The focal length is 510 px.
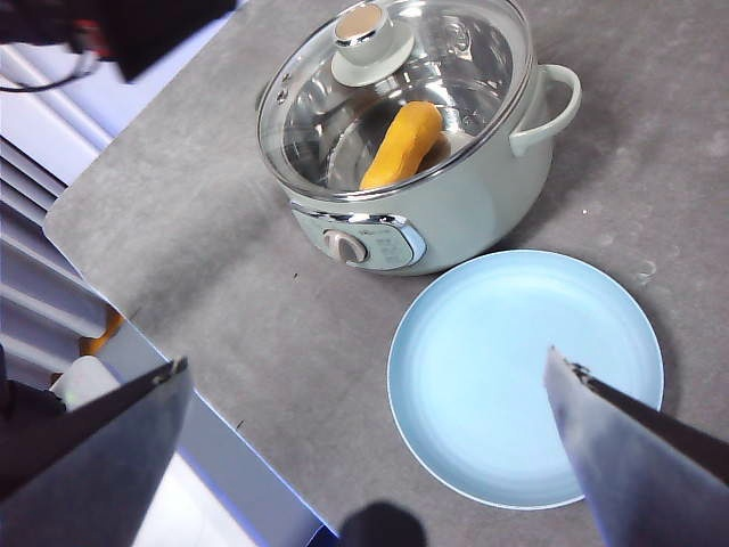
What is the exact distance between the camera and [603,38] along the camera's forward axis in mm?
551

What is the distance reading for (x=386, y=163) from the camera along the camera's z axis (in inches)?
17.88

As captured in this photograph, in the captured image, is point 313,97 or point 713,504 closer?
point 713,504

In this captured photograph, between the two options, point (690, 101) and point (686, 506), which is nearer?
point (686, 506)

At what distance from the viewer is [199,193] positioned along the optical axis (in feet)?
2.223

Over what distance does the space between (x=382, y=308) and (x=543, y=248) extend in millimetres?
156

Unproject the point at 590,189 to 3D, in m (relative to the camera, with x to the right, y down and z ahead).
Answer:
(0.196, -0.074, 0.465)

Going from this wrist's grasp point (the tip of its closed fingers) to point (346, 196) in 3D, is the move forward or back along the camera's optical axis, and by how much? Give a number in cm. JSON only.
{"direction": "forward", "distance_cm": 25.4}

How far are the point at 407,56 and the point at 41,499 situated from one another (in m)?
0.474

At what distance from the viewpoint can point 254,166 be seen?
662 millimetres

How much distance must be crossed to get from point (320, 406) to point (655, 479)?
1.271 feet

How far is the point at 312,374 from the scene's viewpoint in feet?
1.566

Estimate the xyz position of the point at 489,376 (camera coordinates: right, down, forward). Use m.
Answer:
(0.092, 0.084, 0.410)

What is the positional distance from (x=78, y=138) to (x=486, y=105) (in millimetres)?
1321

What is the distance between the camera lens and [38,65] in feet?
4.186

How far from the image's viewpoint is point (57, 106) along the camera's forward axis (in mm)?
1347

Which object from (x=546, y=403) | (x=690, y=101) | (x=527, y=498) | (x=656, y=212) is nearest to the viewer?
(x=527, y=498)

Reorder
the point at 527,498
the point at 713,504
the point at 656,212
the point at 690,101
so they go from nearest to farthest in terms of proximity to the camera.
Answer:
the point at 713,504, the point at 527,498, the point at 656,212, the point at 690,101

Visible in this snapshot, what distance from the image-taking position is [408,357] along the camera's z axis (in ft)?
1.430

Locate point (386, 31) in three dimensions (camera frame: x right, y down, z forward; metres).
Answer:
(0.011, -0.209, 0.448)

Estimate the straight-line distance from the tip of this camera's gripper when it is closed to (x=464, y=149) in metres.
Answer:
0.262

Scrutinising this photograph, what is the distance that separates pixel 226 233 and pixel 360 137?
21.0cm

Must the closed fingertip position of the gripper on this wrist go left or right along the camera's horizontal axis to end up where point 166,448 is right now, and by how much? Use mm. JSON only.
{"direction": "left", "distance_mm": 46}

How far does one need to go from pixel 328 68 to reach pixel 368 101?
53 millimetres

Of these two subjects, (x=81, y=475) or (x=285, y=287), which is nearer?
(x=81, y=475)

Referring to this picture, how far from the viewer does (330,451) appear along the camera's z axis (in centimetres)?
43.4

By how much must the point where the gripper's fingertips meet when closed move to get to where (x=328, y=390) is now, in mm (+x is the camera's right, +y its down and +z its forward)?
(-40, 81, 329)
